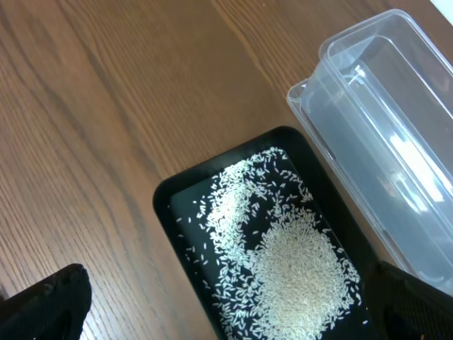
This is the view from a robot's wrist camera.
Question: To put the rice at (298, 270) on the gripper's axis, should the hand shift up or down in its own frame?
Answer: down

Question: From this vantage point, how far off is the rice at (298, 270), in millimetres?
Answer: 345 mm

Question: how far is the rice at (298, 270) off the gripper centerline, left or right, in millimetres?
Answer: 84 mm to the right

